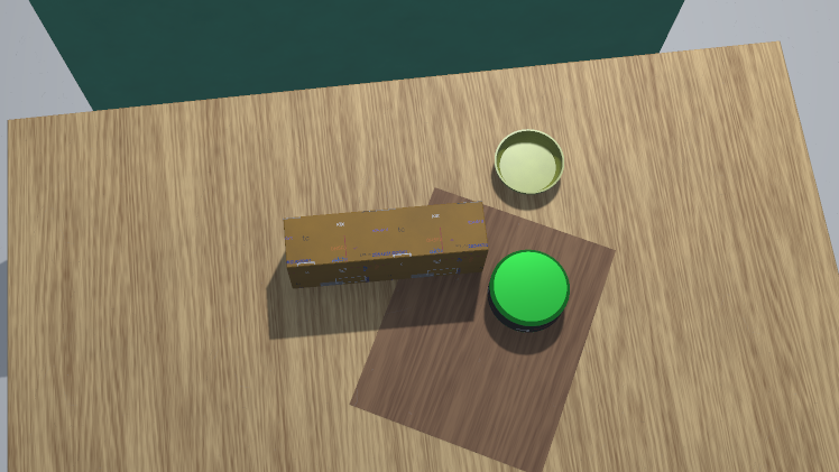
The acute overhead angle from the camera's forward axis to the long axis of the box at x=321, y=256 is 79°.
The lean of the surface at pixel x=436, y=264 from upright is 0°.
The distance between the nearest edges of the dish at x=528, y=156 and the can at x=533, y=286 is 3 inches.
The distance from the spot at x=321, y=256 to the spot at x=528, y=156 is 11 inches.
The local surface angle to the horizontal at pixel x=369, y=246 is 0°.
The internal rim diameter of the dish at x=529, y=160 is 3 inches.
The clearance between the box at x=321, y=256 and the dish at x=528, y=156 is 2 inches.
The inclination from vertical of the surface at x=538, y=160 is 90°.
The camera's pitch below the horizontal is 70°.
